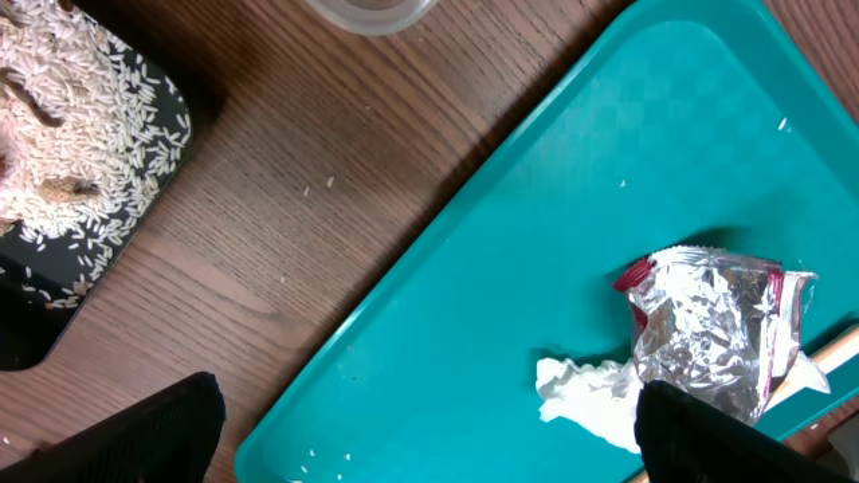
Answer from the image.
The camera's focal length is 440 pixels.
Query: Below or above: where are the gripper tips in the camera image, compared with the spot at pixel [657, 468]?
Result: above
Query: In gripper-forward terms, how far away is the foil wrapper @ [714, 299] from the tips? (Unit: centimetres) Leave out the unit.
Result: 12.3
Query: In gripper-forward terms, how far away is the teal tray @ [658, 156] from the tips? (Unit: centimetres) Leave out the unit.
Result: 15.3
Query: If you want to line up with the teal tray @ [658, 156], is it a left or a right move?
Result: right
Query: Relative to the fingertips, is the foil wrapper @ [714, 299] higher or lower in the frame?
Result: higher
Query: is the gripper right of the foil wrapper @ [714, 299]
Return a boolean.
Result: false
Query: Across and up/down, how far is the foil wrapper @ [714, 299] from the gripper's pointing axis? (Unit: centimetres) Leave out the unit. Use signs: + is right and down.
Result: 15.1, 5.6
